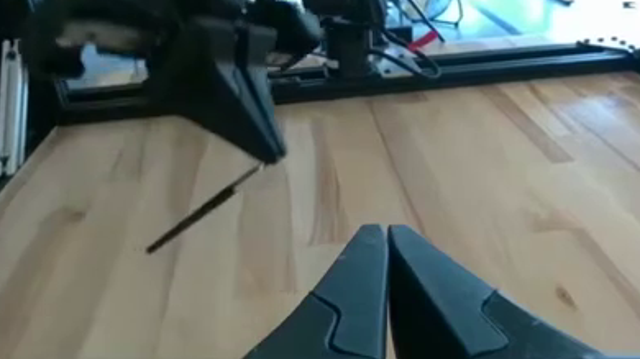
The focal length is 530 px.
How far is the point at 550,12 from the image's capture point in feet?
11.988

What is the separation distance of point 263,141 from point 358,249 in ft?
0.632

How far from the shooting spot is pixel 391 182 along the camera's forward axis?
47.8 cm

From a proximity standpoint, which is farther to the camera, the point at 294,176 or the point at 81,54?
the point at 294,176

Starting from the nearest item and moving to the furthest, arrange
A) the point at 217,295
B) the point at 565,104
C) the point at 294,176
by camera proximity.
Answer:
the point at 217,295
the point at 294,176
the point at 565,104

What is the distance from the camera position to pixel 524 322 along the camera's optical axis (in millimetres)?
67

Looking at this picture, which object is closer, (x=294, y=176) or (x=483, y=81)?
(x=294, y=176)

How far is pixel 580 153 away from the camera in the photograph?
0.494 metres

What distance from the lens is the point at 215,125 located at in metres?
0.283

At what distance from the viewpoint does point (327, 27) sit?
62.3 centimetres

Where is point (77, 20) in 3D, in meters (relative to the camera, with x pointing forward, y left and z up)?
(0.226, 0.101, 0.067)

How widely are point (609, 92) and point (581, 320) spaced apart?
38.2cm

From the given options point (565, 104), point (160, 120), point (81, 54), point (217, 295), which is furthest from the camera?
point (160, 120)

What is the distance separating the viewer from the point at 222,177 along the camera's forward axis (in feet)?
1.663

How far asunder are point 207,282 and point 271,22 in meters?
0.184

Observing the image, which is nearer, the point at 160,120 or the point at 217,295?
the point at 217,295

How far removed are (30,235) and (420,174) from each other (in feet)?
1.099

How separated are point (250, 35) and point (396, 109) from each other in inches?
13.56

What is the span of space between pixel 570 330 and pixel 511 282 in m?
0.049

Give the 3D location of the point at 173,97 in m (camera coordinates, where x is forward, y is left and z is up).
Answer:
(0.283, 0.077, 0.043)

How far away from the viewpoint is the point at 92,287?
387 mm

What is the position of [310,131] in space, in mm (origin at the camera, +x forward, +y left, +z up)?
(576, 9, 52)

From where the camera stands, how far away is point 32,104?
60.5cm
